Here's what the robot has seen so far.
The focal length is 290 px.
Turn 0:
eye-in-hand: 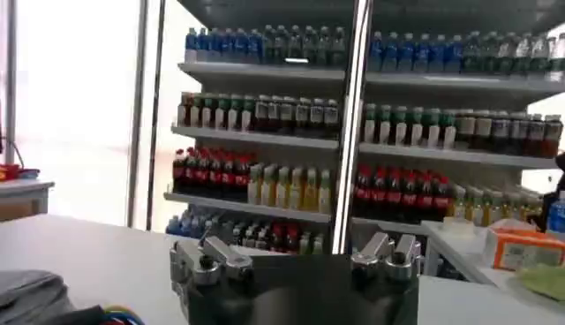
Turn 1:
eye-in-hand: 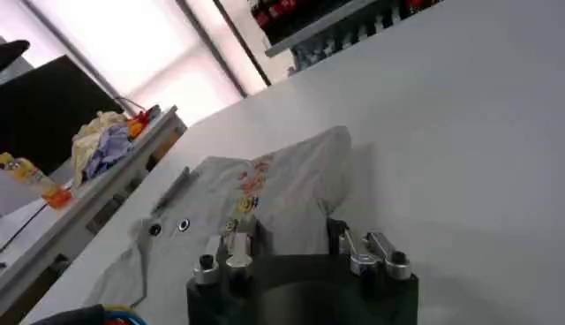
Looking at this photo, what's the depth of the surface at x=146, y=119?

Its depth is about 1.20 metres.

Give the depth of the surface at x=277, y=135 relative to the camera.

0.37 metres.

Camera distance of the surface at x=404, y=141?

The surface at x=404, y=141 sits about 0.23 metres away.

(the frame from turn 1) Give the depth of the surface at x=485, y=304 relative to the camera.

It's about 0.13 metres away.

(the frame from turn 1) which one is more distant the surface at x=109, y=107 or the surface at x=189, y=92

I think the surface at x=189, y=92.

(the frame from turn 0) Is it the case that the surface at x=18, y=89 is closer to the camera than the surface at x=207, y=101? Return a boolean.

False

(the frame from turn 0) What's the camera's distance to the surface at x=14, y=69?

Its depth is about 2.49 metres.

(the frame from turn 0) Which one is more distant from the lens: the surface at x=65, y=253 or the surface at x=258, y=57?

The surface at x=258, y=57 is more distant.

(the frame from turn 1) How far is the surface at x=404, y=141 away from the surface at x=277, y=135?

Somewhere around 0.17 metres.

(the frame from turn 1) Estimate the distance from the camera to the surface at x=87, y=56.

Roughly 2.51 metres from the viewpoint.

